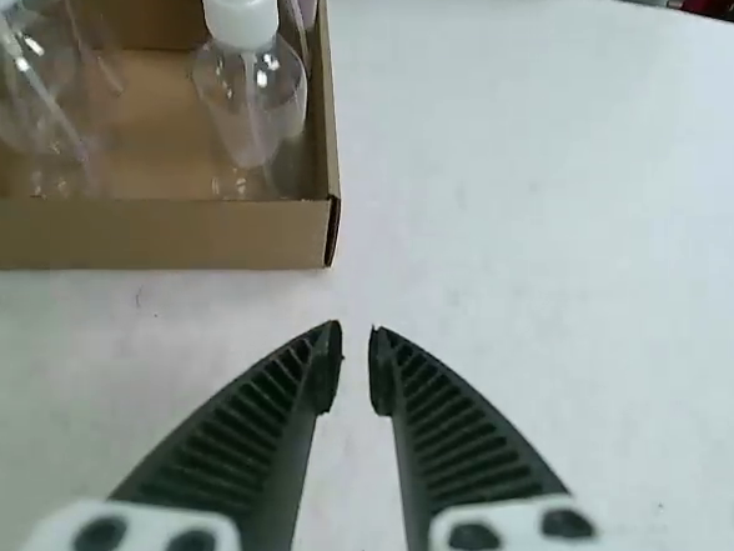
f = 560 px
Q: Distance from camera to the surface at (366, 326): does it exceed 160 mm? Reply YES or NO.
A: YES
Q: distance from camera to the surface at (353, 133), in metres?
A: 0.339 m
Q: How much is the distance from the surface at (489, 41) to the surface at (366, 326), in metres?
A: 0.265 m
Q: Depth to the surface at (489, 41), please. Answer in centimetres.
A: 41.5 cm
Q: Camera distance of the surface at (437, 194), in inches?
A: 12.5 in
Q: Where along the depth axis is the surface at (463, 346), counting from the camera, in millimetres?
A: 263 mm
